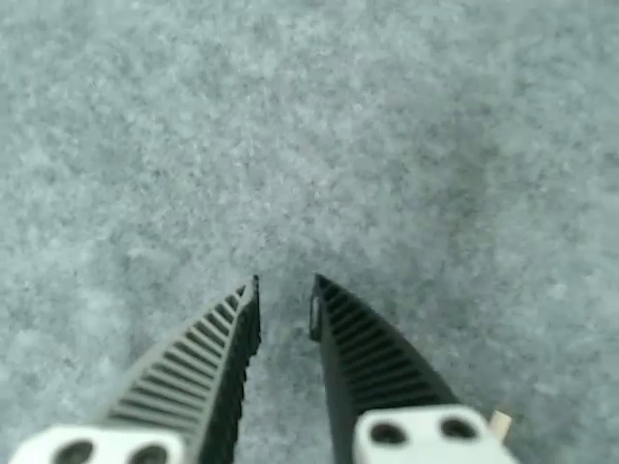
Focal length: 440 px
**Question:** what depth is point 125,304 at
Round it.
**Answer:** 14cm.

**Question:** How far back from the lens is point 399,24? Round it.
**Answer:** 16cm.

**Question:** depth from camera for point 181,84
Round it.
**Answer:** 15cm.

**Question:** Work out how far point 146,280 is from the camera's viewpoint. Round it.
**Answer:** 14cm.

**Question:** Can you tell me whether point 356,338 or point 614,420 is closer to the camera?
**Answer:** Point 356,338.

